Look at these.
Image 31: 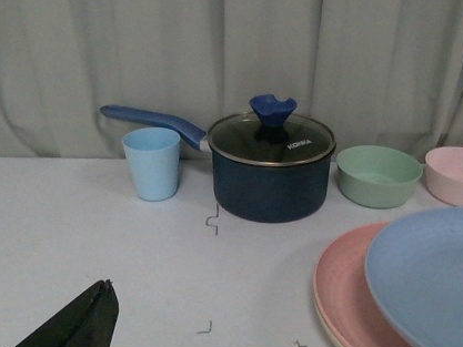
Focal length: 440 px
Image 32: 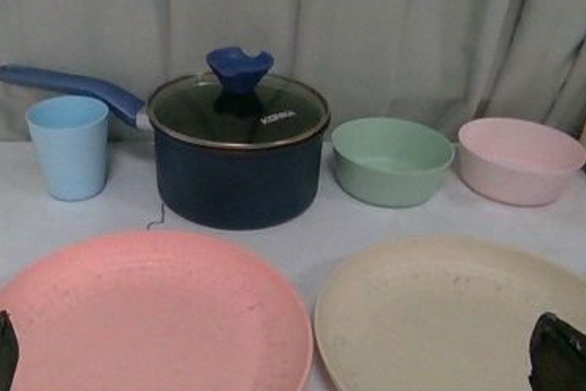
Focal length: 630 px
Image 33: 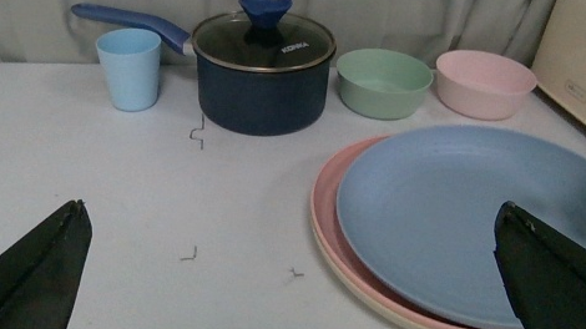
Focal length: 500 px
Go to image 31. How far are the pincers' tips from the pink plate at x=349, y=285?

That's about 37.0cm.

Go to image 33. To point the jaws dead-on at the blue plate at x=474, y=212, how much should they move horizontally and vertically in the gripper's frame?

Move 20.8cm to the right and 24.4cm down to align with the blue plate at x=474, y=212.

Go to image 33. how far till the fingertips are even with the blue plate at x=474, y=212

26.2cm.

